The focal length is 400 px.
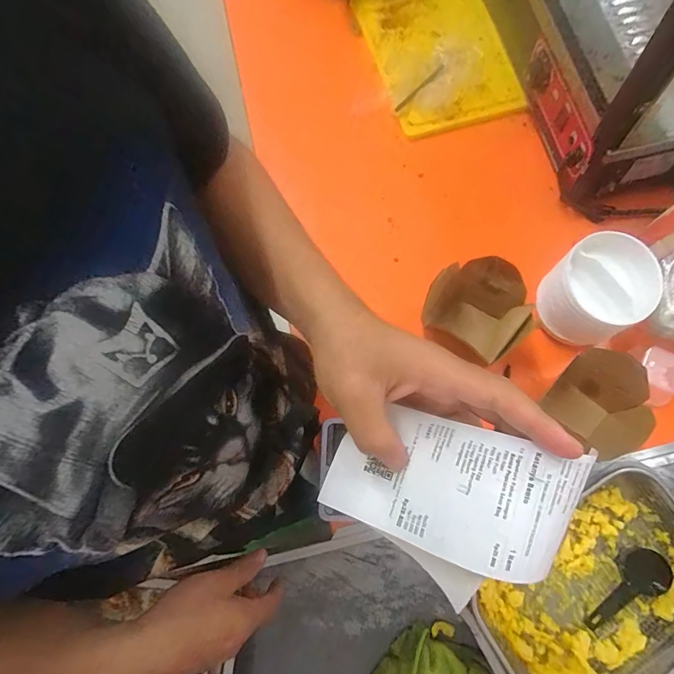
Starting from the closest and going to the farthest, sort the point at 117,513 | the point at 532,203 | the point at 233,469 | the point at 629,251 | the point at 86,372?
the point at 86,372 → the point at 117,513 → the point at 233,469 → the point at 629,251 → the point at 532,203

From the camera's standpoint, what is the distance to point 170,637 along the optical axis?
0.31m

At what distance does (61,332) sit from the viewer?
0.607 feet

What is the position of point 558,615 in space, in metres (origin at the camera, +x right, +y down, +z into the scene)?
(0.289, 0.364, 0.451)

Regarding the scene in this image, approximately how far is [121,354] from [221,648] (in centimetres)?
28.5

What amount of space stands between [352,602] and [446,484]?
14.93 inches

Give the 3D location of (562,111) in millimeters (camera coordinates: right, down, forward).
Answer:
(359, -349, 627)

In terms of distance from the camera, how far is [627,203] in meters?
0.63

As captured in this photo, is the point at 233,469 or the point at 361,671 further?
the point at 361,671

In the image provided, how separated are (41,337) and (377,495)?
0.628 ft

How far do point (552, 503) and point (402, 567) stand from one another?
374 mm

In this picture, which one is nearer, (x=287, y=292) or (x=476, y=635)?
(x=287, y=292)

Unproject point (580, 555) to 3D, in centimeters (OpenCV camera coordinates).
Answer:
(32.4, 29.3, 46.7)

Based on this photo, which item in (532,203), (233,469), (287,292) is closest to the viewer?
(287,292)

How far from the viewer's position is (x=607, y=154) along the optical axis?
0.55m

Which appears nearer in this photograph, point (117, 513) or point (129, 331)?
point (129, 331)

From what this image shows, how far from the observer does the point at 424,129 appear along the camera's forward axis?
736 mm

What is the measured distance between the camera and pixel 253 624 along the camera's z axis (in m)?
0.35

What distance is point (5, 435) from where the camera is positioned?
0.18 meters

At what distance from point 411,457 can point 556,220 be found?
602 millimetres

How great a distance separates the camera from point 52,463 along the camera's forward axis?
19.5 cm

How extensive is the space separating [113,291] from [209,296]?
0.198 feet

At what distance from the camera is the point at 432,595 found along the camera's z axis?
0.48 m
